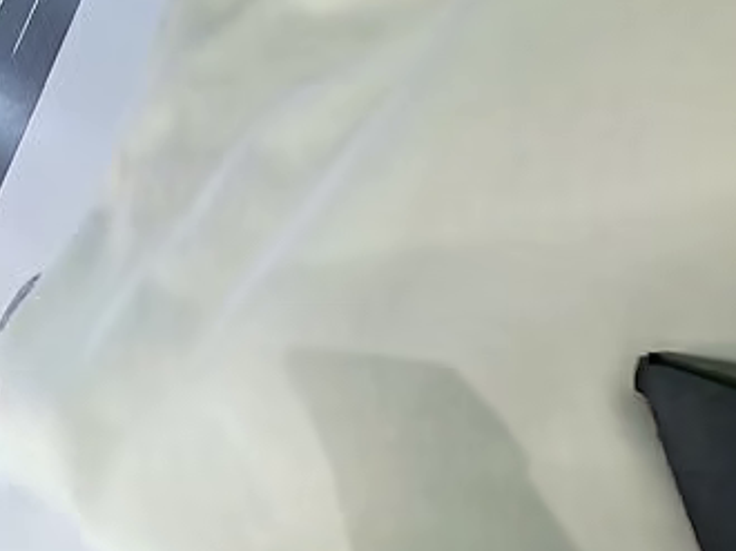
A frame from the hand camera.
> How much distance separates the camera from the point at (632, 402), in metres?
~0.096m
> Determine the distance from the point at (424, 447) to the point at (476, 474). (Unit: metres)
~0.012m
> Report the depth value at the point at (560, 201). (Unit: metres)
~0.122m
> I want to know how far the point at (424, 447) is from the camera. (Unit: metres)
~0.116m
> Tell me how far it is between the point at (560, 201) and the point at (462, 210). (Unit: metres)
~0.021m
